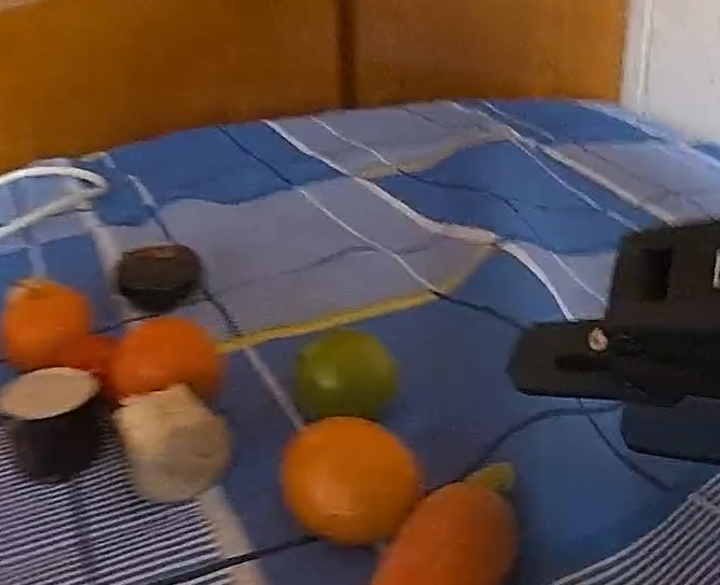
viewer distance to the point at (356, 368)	0.216 m.
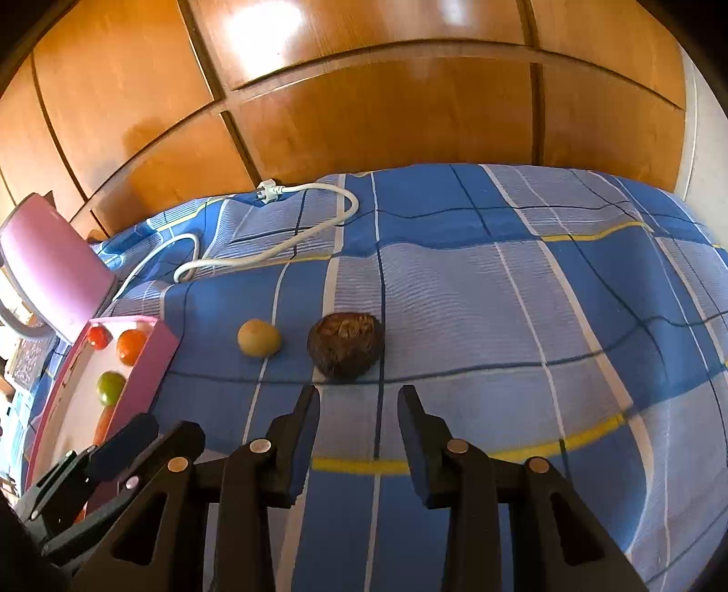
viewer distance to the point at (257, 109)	0.260 m.
